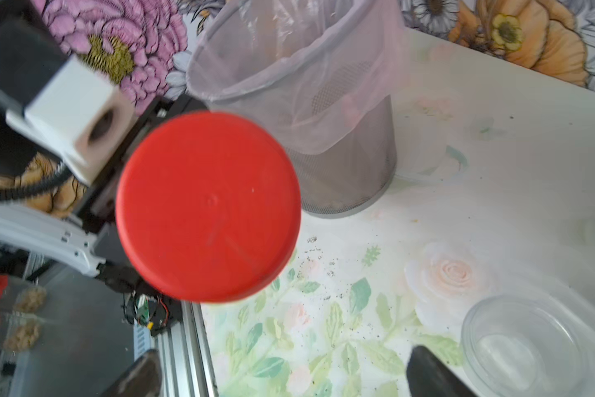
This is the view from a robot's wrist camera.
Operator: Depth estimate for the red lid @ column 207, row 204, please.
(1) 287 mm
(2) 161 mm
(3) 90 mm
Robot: 3
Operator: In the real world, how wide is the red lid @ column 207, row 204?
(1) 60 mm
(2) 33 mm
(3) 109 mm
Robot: 1
